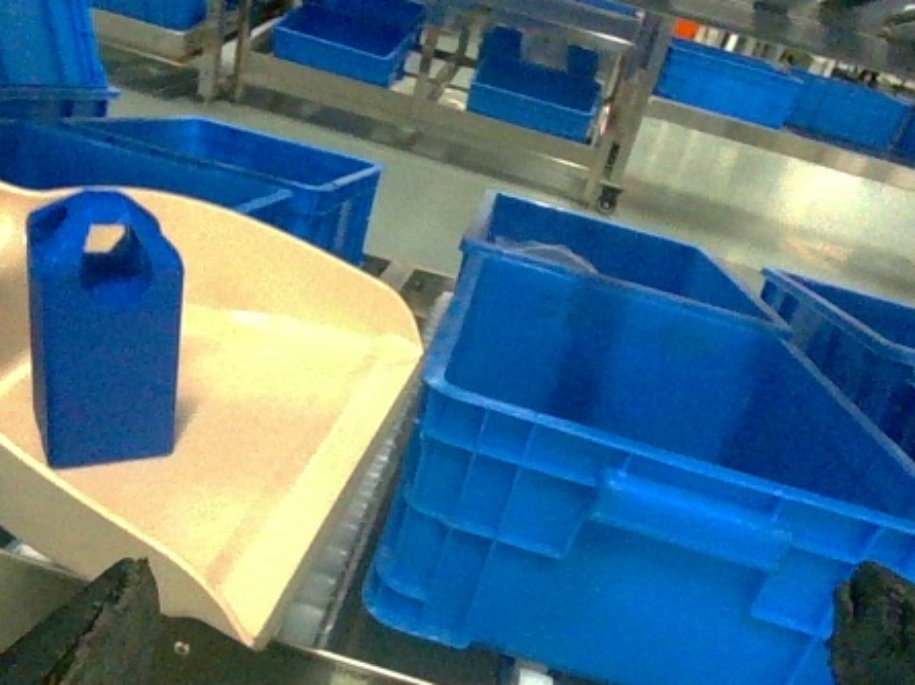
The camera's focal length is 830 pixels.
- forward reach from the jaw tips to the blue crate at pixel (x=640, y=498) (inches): 11.2
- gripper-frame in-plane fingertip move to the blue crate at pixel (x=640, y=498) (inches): 4.6 to the right; 7.2 down
